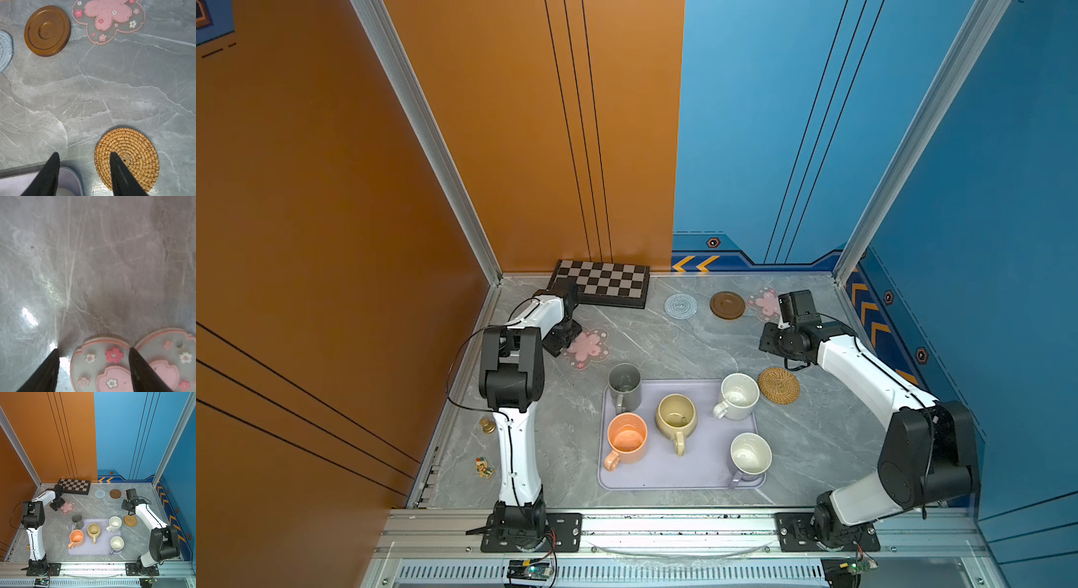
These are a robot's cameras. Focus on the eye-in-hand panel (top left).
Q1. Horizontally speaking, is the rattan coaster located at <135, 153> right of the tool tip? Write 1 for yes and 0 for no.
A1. 1

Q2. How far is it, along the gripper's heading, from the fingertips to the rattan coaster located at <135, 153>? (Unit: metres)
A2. 0.070 metres.

